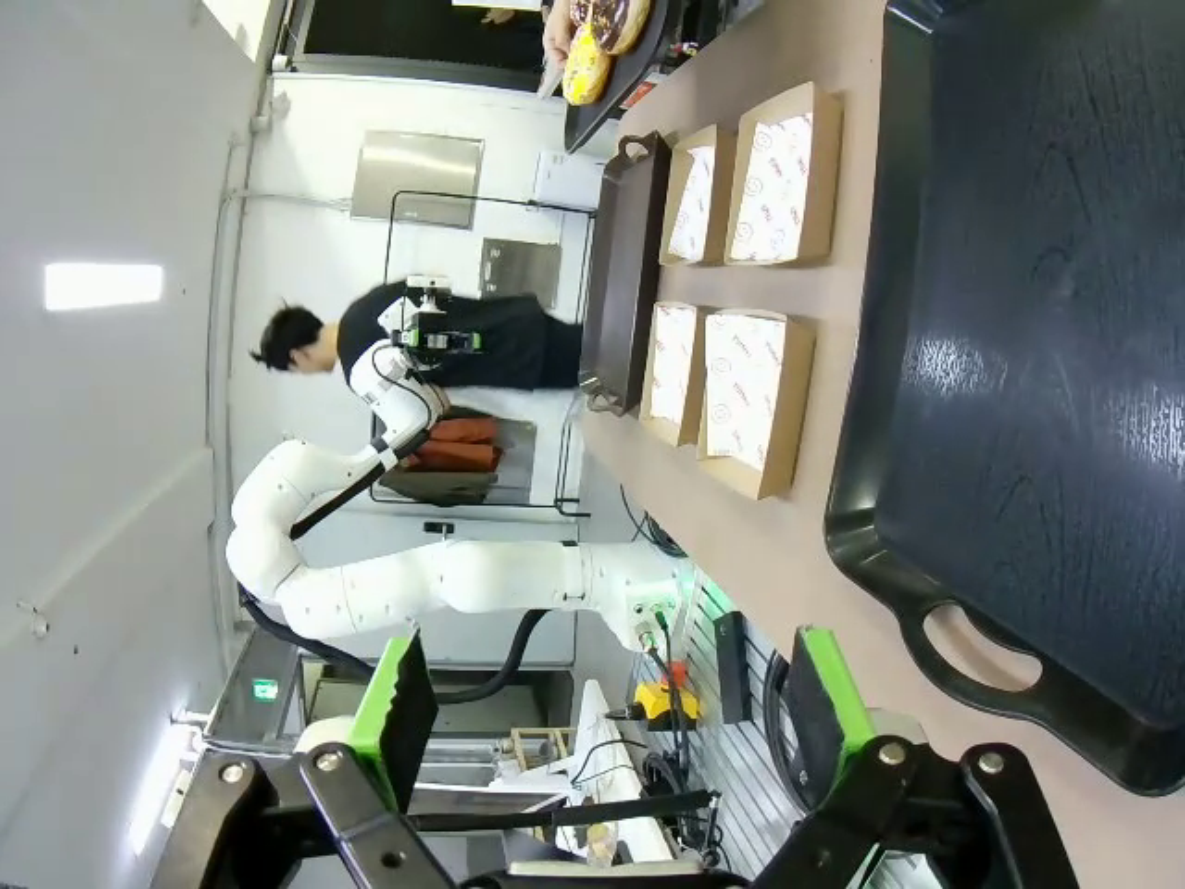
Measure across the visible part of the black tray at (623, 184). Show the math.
Actual size ≈ 41.1 cm
Edge pixels: (610, 409), (637, 138)
Apparent size = √((637 − 610)² + (409 − 138)²) = 272 px
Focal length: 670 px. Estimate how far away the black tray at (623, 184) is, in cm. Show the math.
Distance = focal length × actual size / apparent size = 670 × 41.1 / 272 = 101.2 cm
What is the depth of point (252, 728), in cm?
367.4
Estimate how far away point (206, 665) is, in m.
3.633
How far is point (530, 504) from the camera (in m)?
4.605
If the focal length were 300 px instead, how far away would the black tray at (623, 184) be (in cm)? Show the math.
Distance = focal length × actual size / apparent size = 300 × 41.1 / 272 = 45.3 cm
